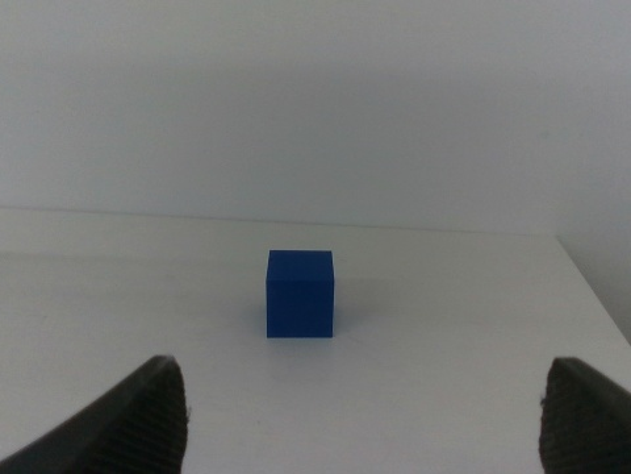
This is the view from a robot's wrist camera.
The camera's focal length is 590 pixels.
**Question:** Tell me which of the spot at (313, 30) and the blue cube seen at (299, 292) is more distant from the lens. Return JSON.
**Answer:** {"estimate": "spot at (313, 30)"}

**Question:** does the camera sit more than 100 cm from the spot at (274, 102)
Return JSON.
**Answer:** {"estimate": false}

**Question:** Hey, which is nearer the camera, the spot at (339, 440) or the spot at (46, 304)? Return JSON.
**Answer:** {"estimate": "spot at (339, 440)"}

**Question:** How much extra distance from the camera does the spot at (93, 181) have compared with the spot at (447, 320) in cm? Return JSON.
**Answer:** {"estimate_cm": 18.4}

**Question:** Report the depth value at the spot at (46, 296). I need it in cm. Return JSON.
**Answer:** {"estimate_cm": 50.6}

**Question:** How much is the distance from the blue cube seen at (299, 292) to the spot at (46, 304) in cm? Return JSON.
**Answer:** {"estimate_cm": 21.5}

**Question:** Estimate the distance that separates the spot at (447, 320) and the spot at (46, 296). I need it in cm. Return JSON.
**Answer:** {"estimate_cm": 33.6}

